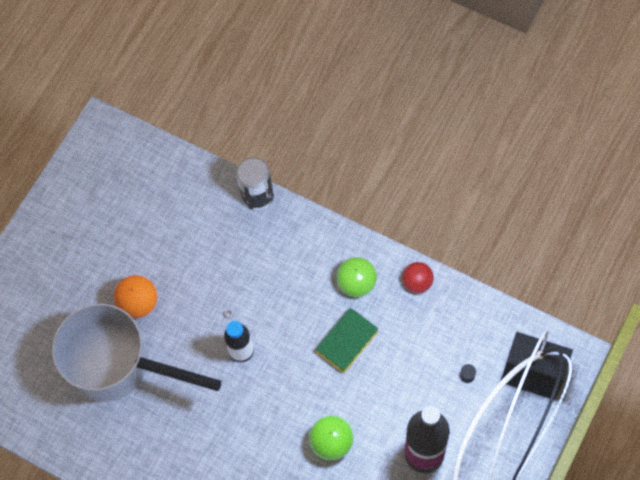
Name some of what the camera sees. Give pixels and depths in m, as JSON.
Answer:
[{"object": "bottle", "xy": [238, 342], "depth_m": 2.496}]

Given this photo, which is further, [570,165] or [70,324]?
[570,165]

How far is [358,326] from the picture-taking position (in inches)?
101.96

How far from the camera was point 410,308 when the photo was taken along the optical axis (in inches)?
103.37

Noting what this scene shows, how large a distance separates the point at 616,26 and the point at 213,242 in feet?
5.03

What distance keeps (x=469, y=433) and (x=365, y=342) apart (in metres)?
0.36

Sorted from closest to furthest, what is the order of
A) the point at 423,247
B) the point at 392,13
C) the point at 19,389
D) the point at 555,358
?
the point at 555,358, the point at 19,389, the point at 423,247, the point at 392,13

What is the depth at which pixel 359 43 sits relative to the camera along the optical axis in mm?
3675

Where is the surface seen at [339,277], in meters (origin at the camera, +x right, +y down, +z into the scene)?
(0.038, 0.073, 2.596)

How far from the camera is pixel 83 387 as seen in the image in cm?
249.4

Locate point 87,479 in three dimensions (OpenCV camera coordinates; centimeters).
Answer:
(-43.9, 45.3, 252.7)

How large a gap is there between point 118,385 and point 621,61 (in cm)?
180.3

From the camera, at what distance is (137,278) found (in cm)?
259.6

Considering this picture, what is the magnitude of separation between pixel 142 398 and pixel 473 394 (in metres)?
0.64

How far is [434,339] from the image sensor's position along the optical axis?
8.533ft

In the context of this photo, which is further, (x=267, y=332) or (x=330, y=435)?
(x=267, y=332)

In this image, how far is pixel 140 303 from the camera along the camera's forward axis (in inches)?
101.50

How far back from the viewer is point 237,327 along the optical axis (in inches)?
97.44
